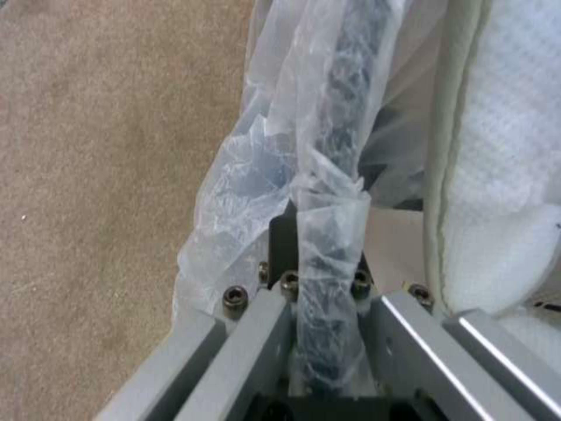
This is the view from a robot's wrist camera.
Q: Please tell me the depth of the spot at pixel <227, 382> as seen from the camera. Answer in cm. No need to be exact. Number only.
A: 6
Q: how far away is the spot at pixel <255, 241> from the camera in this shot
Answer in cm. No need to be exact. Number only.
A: 14
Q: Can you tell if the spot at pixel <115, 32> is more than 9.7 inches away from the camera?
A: Yes
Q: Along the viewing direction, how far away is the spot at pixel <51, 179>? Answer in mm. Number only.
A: 354
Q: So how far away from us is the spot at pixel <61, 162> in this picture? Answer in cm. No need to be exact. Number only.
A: 36
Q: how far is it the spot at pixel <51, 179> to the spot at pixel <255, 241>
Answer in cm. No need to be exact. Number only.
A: 35
